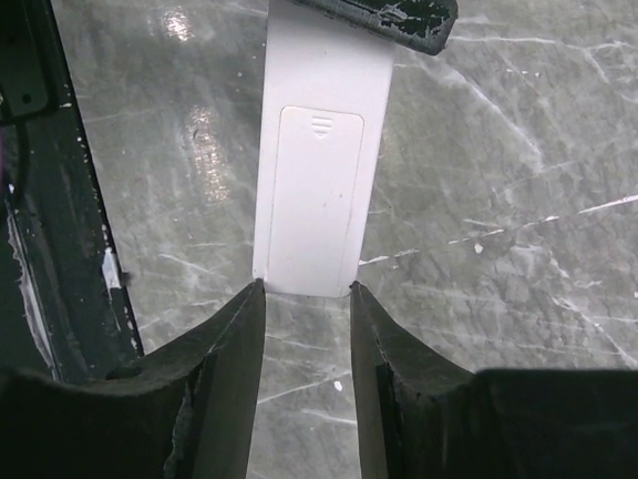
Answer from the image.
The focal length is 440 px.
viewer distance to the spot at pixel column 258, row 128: 31 cm
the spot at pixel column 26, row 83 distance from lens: 30 cm
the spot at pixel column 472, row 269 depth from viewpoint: 31 cm
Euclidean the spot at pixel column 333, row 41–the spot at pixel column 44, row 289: 30 cm
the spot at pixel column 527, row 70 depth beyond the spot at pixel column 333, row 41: 19 cm
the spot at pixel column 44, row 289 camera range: 31 cm
